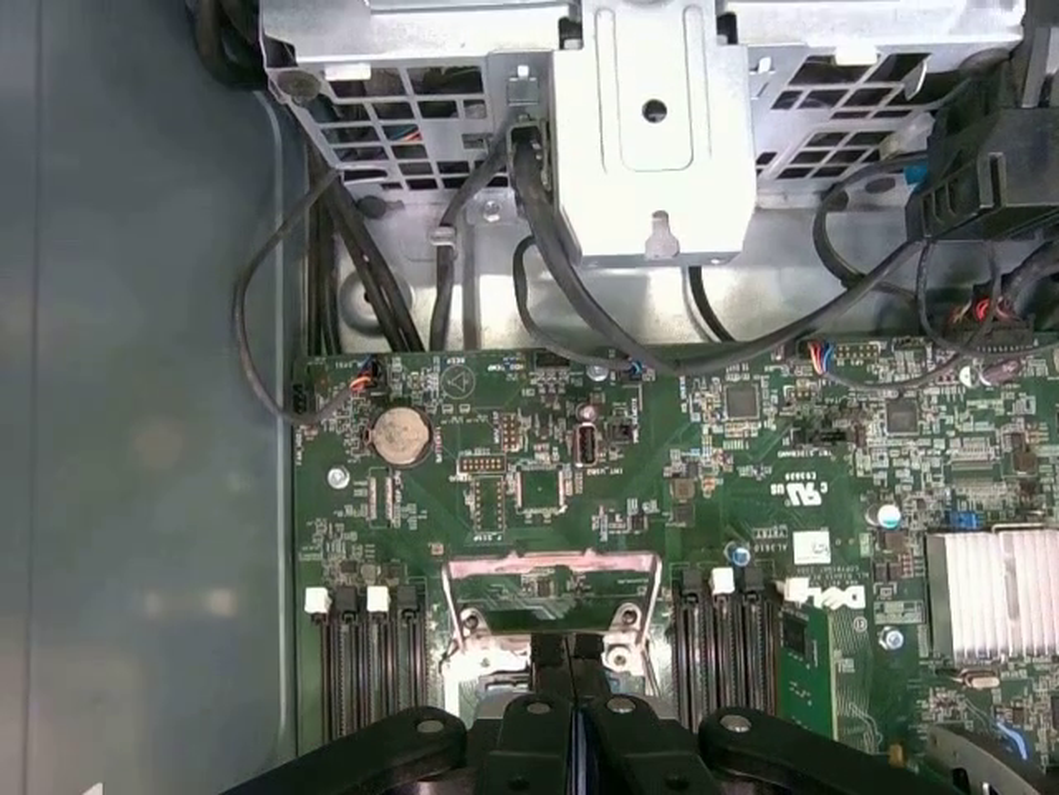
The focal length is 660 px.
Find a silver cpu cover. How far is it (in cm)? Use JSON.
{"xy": [995, 580], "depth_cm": 22.1}
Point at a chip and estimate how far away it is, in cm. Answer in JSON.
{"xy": [740, 396], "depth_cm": 23.7}
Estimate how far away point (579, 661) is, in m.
0.139
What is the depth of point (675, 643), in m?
0.229
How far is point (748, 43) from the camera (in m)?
0.163
